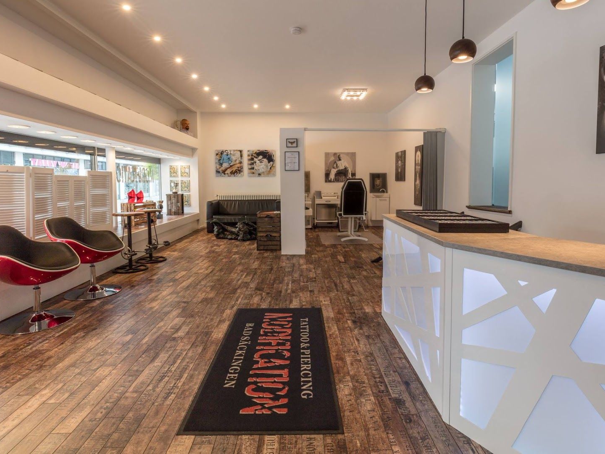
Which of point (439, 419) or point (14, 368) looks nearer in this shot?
point (439, 419)

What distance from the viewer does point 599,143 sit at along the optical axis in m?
3.11

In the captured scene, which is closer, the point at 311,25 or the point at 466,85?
the point at 311,25

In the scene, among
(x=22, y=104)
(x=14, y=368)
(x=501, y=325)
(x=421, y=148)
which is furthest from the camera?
(x=421, y=148)

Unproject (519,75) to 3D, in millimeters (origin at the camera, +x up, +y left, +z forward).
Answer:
(1790, -2565, 4239)

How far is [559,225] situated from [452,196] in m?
2.50

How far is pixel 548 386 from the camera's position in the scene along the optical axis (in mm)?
1458

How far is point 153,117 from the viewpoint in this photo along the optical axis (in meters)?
7.96

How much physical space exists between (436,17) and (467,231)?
11.3 feet

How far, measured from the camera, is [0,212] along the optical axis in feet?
11.6

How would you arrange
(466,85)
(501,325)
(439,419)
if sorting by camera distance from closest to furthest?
(501,325) < (439,419) < (466,85)

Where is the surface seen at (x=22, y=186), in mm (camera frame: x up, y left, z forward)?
(424, 2925, 3757)

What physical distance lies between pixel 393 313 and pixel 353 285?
5.06ft

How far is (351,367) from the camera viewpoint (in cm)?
253

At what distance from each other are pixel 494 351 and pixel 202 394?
65.3 inches

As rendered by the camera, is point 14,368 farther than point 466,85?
No

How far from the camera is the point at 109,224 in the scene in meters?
5.25

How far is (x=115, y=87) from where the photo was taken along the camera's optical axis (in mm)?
6360

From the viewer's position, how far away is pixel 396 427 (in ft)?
6.25

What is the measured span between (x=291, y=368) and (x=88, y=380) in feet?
4.42

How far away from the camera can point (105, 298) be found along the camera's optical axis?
4.10 meters

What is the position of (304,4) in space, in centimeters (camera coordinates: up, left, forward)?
(251, -2, 405)

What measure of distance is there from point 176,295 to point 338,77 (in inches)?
196
